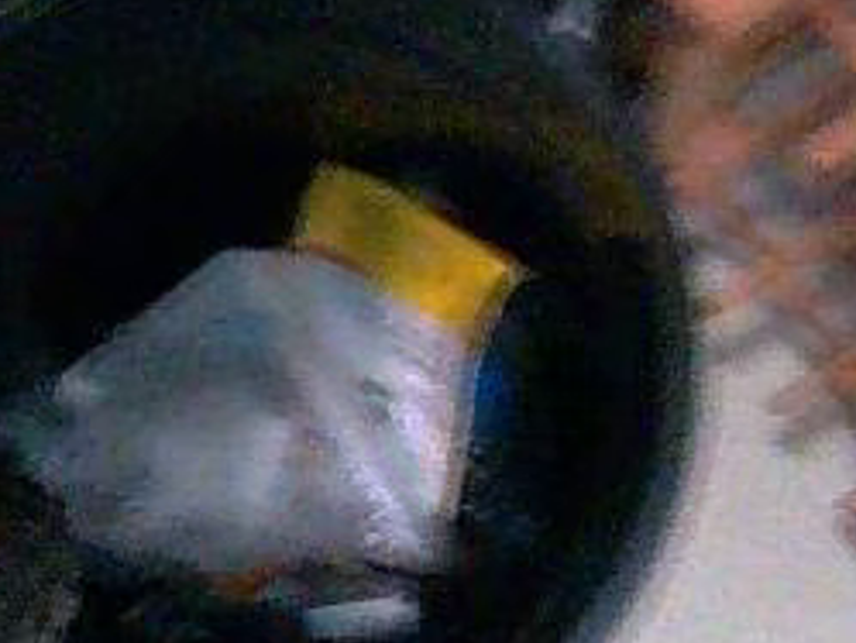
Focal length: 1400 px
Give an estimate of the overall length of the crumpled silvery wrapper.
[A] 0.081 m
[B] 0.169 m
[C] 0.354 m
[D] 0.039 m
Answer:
[B] 0.169 m
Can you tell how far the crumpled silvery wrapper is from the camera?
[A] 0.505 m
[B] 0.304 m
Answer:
[A] 0.505 m
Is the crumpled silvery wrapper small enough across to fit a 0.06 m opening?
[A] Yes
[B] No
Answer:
[B] No
